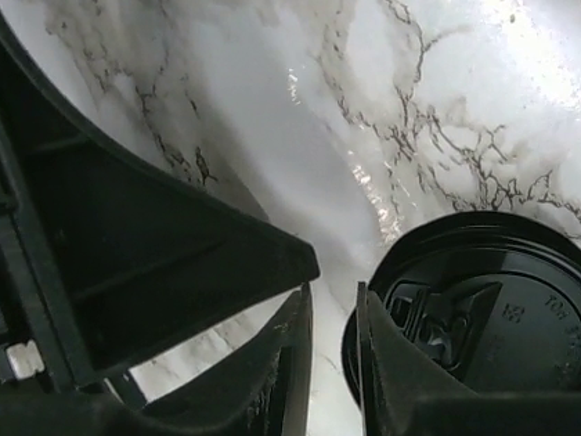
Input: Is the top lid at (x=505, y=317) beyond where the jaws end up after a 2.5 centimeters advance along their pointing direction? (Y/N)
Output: N
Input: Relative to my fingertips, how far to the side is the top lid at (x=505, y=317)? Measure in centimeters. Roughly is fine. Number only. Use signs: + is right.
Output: +6
